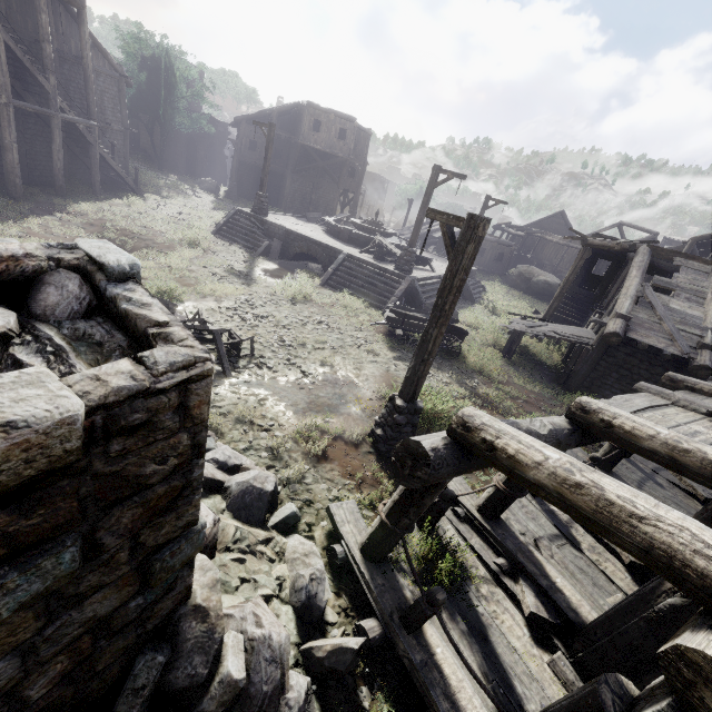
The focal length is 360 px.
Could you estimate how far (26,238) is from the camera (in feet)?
43.8

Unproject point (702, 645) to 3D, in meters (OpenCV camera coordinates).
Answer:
(1.92, 1.61, 1.98)

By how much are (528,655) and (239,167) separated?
1663 inches

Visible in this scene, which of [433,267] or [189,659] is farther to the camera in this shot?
[433,267]

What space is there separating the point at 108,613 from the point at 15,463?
5.21 feet

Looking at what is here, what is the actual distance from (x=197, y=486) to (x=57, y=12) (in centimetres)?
2803

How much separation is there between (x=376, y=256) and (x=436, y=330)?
41.5ft

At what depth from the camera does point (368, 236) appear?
20375mm

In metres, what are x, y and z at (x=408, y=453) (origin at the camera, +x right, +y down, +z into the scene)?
(0.56, 1.04, 3.80)

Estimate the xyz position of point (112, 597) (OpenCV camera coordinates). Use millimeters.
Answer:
(-1563, 1556, 2289)

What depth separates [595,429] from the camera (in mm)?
4758

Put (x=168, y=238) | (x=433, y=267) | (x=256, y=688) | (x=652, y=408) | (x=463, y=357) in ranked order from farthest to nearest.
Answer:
(x=433, y=267) > (x=168, y=238) > (x=463, y=357) > (x=652, y=408) > (x=256, y=688)

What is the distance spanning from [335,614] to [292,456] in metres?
2.75

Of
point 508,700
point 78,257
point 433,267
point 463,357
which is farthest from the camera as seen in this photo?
point 433,267

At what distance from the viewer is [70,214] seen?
1727 centimetres

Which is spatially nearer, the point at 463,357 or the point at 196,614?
the point at 196,614

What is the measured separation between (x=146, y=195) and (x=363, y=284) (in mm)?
18672

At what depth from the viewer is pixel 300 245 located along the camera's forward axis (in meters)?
19.1

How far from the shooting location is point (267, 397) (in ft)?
26.5

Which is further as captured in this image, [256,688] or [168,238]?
[168,238]

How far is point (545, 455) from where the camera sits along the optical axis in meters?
3.02

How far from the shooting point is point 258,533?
15.4ft

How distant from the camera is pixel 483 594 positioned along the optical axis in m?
5.00
